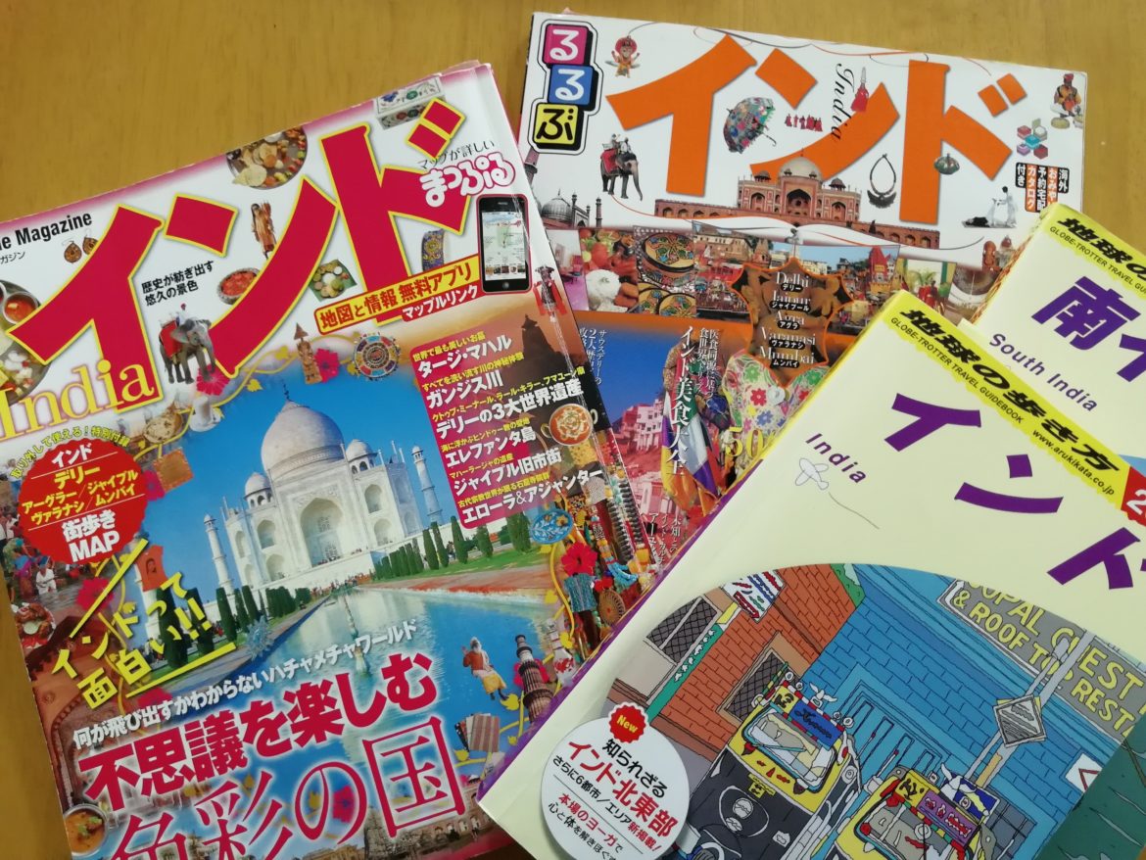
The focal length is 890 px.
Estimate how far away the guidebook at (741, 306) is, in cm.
32.0
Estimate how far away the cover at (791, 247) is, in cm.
32.0
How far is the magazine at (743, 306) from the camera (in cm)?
32.0
